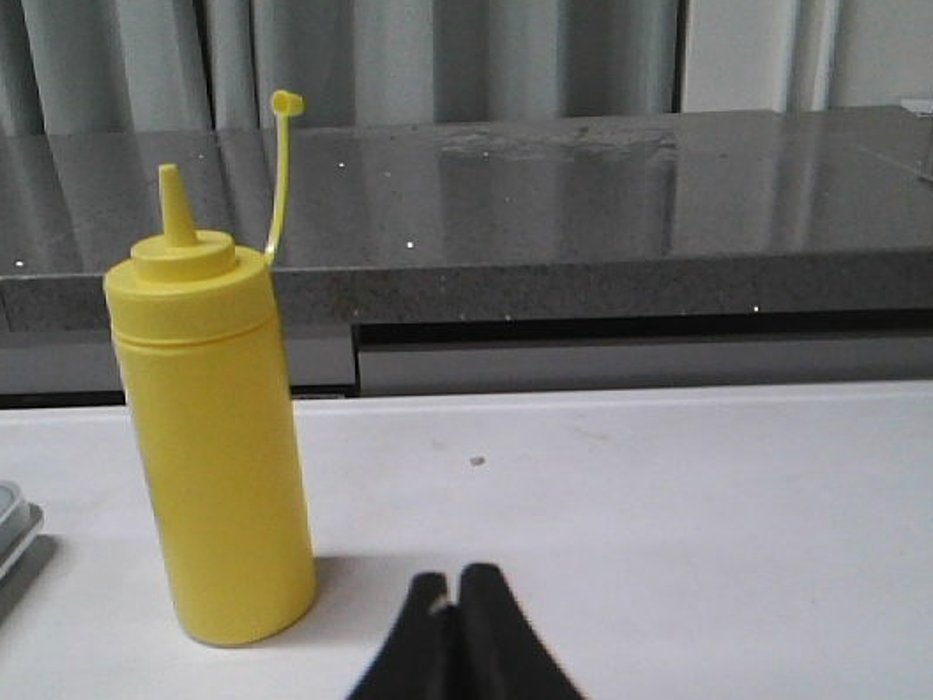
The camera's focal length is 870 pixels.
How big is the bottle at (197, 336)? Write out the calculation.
Real span ≈ 19.9 cm
Endpoints: (167, 164), (252, 639)
Span in pixels = √((252 - 167)² + (639 - 164)²) = 483 px
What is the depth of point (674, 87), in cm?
110.1
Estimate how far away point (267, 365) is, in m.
0.338
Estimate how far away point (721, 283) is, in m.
0.554
